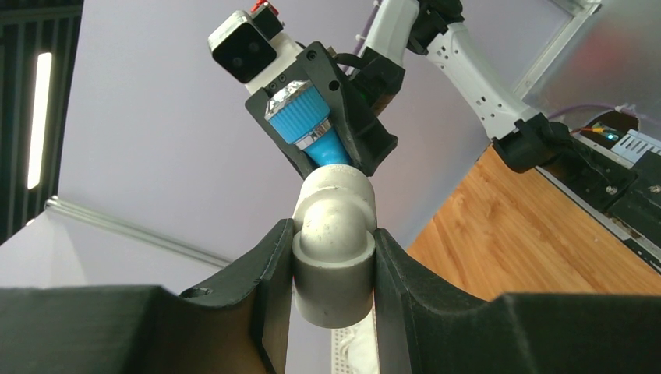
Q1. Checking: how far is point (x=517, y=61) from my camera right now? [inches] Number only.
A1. 30.0

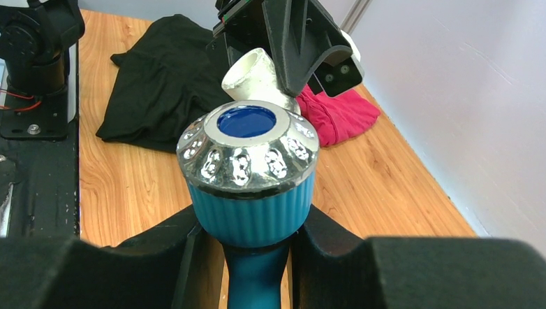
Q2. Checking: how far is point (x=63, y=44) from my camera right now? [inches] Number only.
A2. 14.3

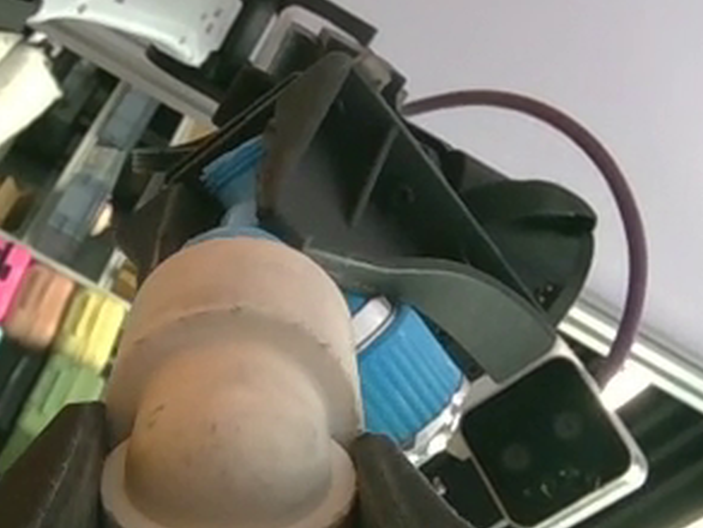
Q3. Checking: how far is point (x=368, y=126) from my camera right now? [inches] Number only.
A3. 10.4

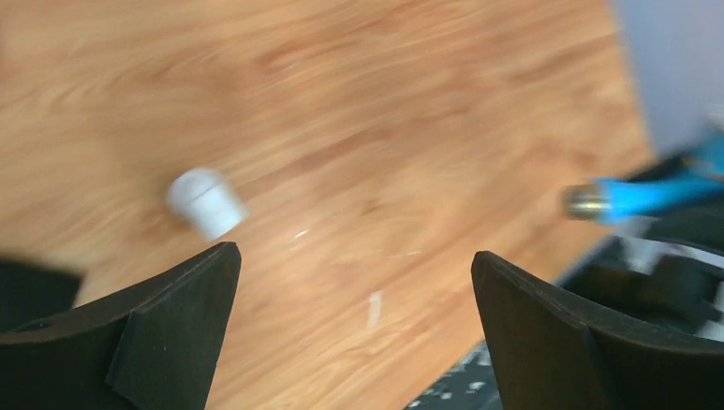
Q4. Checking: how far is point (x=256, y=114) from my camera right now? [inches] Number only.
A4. 13.7

